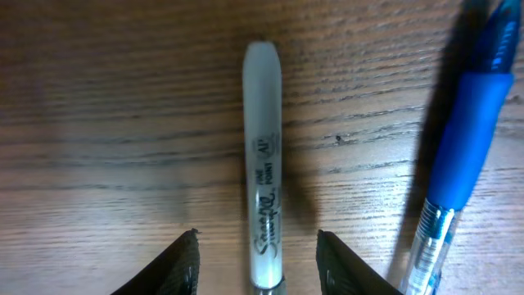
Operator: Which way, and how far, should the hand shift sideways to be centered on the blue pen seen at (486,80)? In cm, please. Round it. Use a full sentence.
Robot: The TCP must translate sideways to align with the blue pen seen at (486,80), by 6 cm right.
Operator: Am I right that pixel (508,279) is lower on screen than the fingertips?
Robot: Yes.
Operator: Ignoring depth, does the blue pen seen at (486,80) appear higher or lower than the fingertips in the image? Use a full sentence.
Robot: The blue pen seen at (486,80) is higher in the image.
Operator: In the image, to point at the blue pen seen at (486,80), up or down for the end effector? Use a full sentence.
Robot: To line up on the blue pen seen at (486,80), the camera view shows the gripper should go up.
